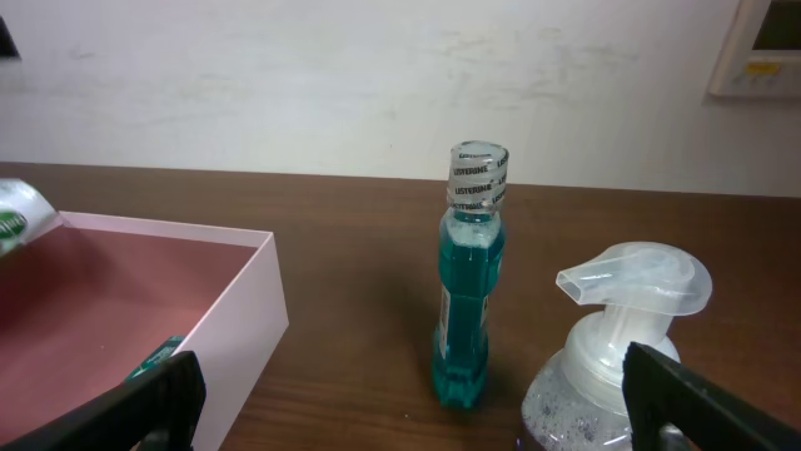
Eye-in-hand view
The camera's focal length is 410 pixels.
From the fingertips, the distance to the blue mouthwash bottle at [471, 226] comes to 5.2 in.
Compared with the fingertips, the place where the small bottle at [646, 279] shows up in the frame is higher.
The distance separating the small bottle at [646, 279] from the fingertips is 3.8 in.
